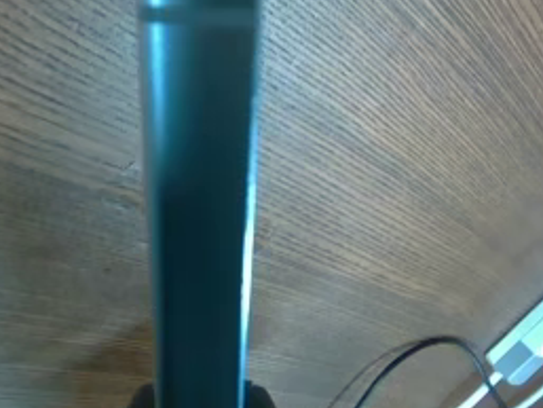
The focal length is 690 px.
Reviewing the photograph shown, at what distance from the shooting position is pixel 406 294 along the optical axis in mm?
400

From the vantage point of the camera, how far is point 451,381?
55.5 centimetres

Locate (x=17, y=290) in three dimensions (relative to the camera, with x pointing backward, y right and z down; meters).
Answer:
(-0.222, -0.084, 0.029)

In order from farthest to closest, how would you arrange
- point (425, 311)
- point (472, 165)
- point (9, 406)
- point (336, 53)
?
point (425, 311) → point (472, 165) → point (9, 406) → point (336, 53)

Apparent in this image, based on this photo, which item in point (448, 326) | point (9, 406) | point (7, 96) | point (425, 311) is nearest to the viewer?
point (7, 96)

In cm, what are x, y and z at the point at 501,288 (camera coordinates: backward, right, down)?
(-48.1, 15.4, 5.6)

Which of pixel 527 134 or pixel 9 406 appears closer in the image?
pixel 9 406

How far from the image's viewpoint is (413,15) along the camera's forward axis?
9.65 inches

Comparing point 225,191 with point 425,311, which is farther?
point 425,311

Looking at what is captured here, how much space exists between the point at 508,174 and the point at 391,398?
206 millimetres

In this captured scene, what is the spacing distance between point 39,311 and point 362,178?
14.2 cm

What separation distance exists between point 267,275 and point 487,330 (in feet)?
0.91

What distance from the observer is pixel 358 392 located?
45.8 centimetres

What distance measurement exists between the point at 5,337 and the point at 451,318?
1.025 feet

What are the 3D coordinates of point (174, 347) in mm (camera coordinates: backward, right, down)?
(-61, -9, 13)

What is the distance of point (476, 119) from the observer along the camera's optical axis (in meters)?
0.32

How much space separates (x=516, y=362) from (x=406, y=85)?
14.04 inches

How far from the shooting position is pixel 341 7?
0.22 m

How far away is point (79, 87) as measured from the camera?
0.605ft

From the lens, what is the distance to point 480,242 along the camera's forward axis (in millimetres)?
409

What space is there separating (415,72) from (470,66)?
0.105ft

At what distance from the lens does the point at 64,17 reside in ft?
0.55

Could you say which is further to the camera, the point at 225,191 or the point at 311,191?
the point at 311,191
